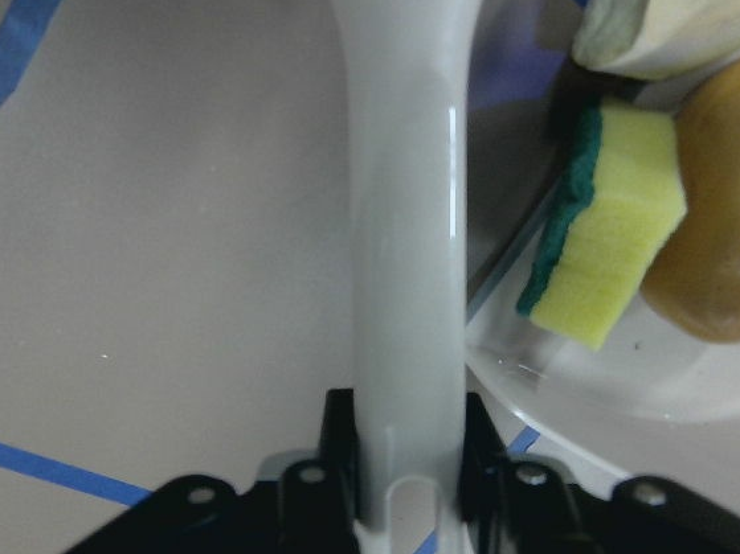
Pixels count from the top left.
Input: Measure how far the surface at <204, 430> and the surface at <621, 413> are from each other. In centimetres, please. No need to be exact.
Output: 18
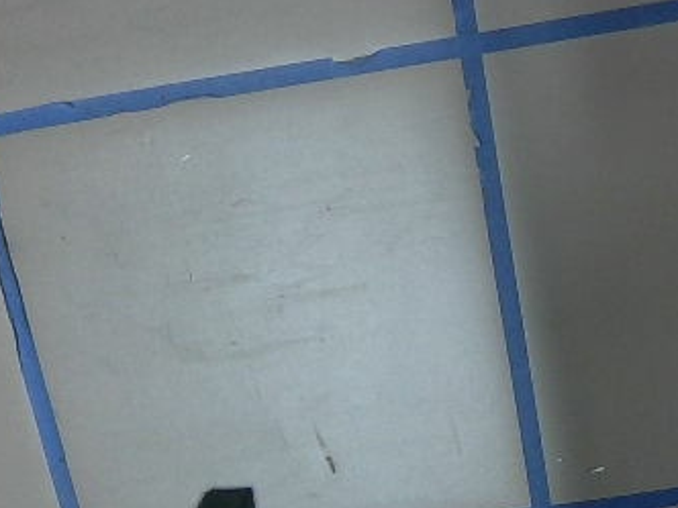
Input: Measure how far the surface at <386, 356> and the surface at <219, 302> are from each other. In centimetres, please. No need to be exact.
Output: 9
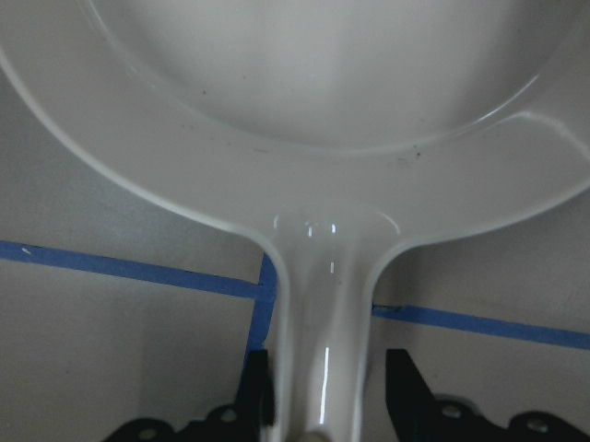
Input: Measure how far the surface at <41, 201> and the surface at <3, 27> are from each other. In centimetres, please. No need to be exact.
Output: 8
